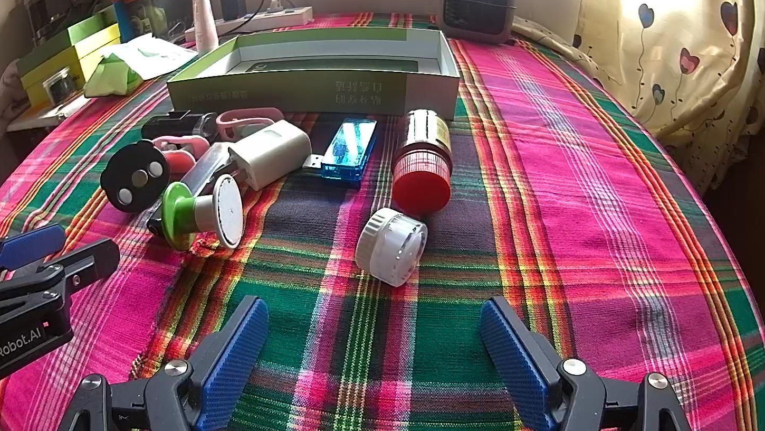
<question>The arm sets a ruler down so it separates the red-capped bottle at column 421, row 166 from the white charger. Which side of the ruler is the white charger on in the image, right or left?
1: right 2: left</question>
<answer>2</answer>
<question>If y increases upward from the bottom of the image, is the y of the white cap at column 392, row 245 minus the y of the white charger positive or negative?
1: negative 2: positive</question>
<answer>1</answer>
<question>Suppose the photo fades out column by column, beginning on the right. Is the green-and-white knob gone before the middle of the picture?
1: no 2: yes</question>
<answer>1</answer>
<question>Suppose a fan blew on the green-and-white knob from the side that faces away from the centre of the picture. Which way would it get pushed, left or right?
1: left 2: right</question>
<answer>2</answer>
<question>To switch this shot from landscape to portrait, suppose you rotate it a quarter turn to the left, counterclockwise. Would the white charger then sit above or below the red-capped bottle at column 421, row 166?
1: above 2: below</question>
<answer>2</answer>
